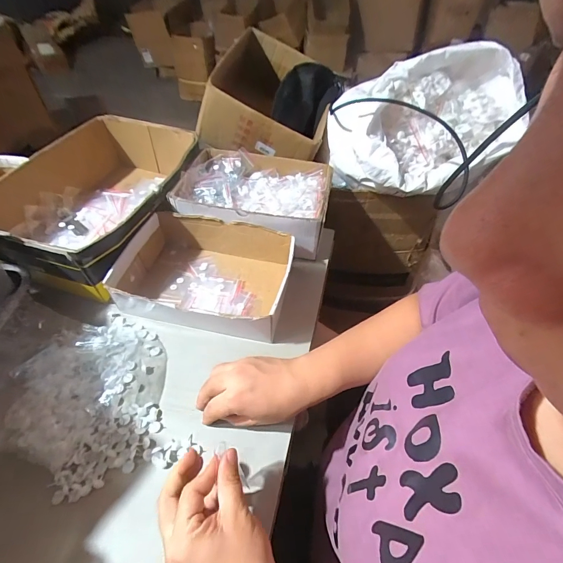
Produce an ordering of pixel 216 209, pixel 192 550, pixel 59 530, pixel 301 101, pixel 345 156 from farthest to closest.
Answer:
pixel 301 101 > pixel 345 156 > pixel 216 209 > pixel 59 530 > pixel 192 550

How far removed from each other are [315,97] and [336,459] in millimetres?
737

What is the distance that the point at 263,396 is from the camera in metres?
0.340

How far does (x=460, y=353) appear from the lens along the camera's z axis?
258mm

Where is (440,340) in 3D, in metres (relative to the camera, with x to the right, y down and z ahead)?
(0.140, 0.051, 0.285)

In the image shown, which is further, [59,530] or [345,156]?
[345,156]

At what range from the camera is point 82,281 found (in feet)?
1.487

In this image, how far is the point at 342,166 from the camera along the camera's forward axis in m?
0.613

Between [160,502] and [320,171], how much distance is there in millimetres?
543

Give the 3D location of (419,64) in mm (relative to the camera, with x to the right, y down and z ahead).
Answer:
(244, -385, 576)

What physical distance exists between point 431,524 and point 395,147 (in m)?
0.560

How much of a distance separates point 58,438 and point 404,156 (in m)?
0.644

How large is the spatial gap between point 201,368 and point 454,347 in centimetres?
30.9

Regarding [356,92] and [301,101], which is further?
[301,101]

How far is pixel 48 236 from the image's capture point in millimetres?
563

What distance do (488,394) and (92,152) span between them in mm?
754

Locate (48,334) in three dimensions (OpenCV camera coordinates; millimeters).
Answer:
(-297, 68, 415)

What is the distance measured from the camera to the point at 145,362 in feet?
1.428

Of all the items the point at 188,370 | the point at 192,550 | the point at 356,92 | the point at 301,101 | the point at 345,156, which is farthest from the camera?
the point at 301,101

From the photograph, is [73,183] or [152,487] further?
[73,183]

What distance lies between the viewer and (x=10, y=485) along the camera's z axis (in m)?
0.338

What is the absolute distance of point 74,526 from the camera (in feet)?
1.063

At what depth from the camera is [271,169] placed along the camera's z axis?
2.008 feet
